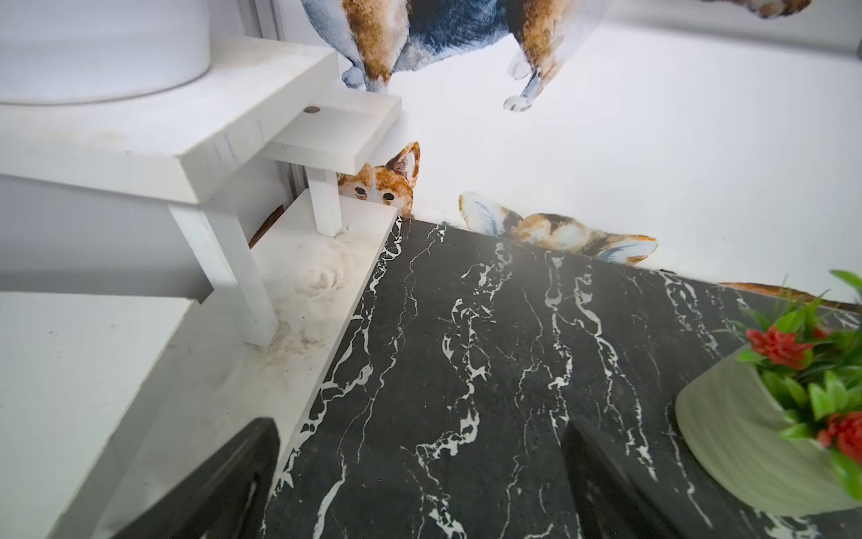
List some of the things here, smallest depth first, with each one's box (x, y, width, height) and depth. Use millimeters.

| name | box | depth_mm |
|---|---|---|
| white wooden shelf | [0, 38, 338, 166] | 98 |
| green flower pot | [676, 347, 186, 170] | 230 |

